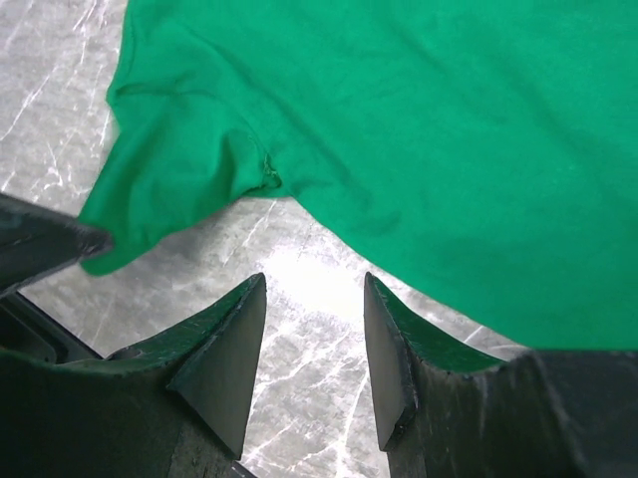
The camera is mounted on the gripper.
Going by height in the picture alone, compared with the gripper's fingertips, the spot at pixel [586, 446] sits lower.
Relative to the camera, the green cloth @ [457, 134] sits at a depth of 24.1 cm.
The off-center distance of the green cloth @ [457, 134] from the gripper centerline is 8.5 cm right.
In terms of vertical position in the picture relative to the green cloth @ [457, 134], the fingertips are further down.
